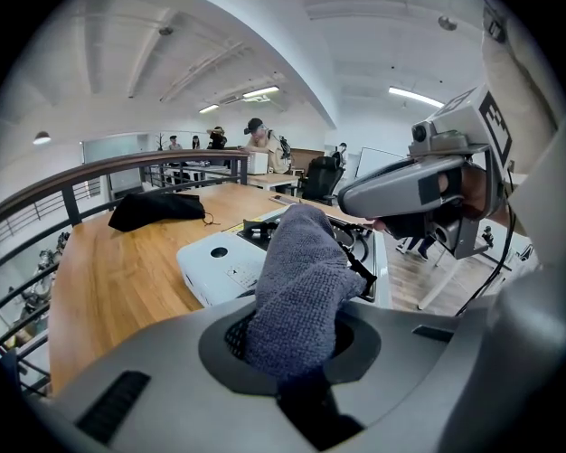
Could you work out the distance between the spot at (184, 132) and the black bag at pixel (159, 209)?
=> around 6.390 m
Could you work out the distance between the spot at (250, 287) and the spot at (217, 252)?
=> around 0.072 m
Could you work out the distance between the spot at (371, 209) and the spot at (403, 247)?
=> around 2.388 m
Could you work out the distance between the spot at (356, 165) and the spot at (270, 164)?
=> around 2.875 m
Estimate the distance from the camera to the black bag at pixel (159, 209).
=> around 0.336 m
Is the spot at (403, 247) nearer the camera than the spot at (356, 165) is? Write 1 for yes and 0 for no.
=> 1
